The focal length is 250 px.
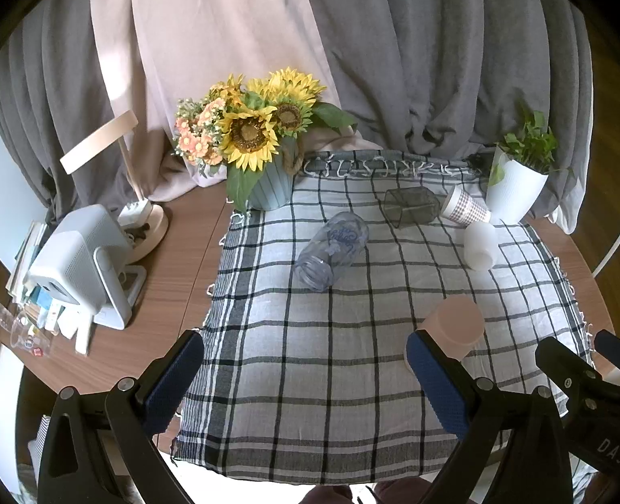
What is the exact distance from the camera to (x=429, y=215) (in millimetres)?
432

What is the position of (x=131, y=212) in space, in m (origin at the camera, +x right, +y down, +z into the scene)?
(-0.417, -0.097, 0.467)

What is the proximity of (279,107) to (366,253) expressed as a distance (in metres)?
0.270

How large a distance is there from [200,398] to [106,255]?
0.828 feet

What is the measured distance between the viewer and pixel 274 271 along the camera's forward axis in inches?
15.46

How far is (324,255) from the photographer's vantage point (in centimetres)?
33.1

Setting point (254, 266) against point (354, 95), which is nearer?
point (254, 266)

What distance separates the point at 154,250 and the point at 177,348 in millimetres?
474

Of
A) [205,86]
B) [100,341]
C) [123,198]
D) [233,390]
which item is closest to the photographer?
[233,390]

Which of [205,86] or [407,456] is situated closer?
[407,456]

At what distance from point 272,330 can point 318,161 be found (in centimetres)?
40.5

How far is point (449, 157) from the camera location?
0.525 meters

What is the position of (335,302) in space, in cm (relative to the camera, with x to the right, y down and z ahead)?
(3.7, 7.2, 34.9)

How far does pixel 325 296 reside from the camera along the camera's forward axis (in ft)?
1.177

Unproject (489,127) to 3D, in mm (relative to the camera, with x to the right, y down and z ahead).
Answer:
(470, -331, 461)

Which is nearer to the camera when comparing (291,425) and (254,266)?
(291,425)

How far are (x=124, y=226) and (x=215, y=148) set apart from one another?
33.6 centimetres

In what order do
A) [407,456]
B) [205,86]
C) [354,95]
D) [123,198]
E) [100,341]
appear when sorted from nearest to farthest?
[407,456], [100,341], [205,86], [354,95], [123,198]

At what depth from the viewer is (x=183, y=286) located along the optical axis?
1.287ft

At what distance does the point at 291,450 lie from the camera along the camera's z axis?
0.712 feet

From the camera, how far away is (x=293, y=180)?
0.561m

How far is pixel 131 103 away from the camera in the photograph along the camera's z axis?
39.3cm

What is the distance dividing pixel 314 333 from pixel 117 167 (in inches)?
29.56
